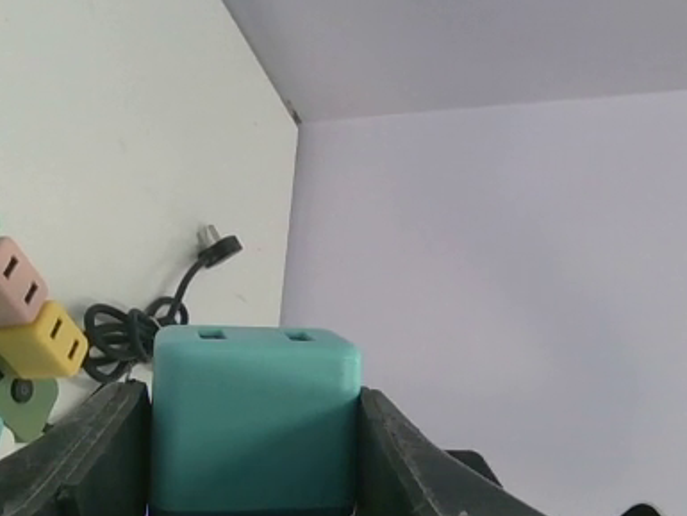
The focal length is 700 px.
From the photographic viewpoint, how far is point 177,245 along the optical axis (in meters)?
0.63

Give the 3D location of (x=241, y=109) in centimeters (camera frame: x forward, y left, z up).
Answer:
(78.5, 11.4, 16.3)

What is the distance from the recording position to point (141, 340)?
0.51 meters

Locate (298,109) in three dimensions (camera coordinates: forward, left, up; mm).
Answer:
(990, 64, 204)

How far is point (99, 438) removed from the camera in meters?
0.10

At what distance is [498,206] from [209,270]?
1.308 ft

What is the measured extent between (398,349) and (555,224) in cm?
24.2

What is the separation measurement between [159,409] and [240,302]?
64.0 centimetres

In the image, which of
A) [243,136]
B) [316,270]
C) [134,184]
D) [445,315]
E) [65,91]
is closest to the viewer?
[65,91]

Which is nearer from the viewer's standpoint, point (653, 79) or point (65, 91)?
point (65, 91)

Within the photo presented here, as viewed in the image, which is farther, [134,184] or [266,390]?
[134,184]

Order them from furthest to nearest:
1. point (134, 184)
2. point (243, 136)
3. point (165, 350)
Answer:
point (243, 136)
point (134, 184)
point (165, 350)

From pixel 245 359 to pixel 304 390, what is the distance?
0.01 metres

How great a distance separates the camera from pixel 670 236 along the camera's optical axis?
0.84 m

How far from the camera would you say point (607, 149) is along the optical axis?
2.951ft

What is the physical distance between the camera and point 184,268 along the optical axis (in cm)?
63.7

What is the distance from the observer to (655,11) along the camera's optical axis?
78.9 centimetres

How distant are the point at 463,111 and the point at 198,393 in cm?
89.3

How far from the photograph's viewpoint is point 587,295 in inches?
32.90

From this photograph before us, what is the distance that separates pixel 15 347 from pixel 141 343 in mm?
171

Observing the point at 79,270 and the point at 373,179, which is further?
the point at 373,179

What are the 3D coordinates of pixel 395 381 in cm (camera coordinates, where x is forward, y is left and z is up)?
(84.9, -6.2, -15.0)

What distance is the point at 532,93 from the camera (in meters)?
0.93
